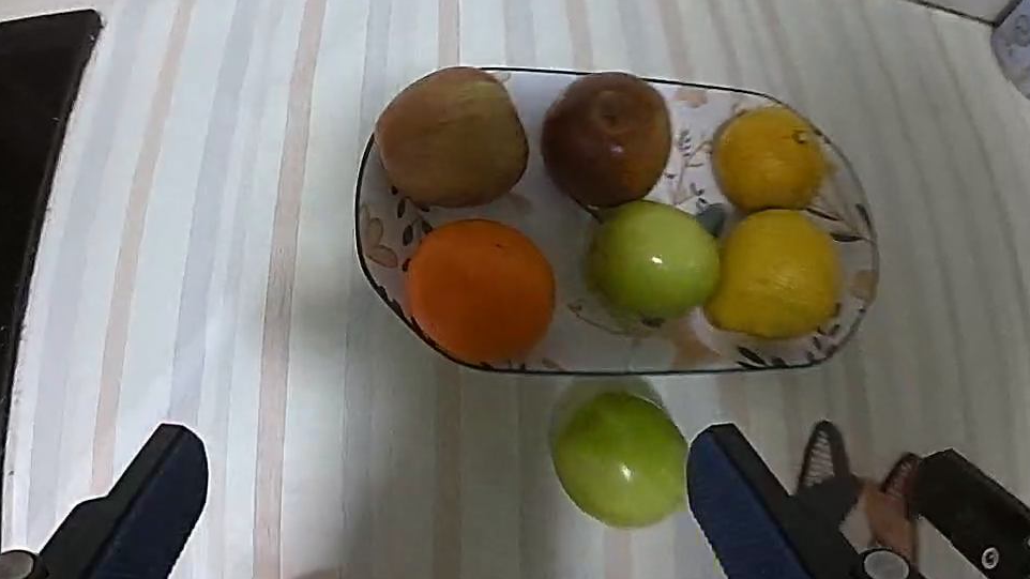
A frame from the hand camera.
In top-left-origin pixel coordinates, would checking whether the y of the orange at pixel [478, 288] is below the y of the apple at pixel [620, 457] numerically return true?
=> Yes
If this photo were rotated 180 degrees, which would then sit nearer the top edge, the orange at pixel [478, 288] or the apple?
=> The apple
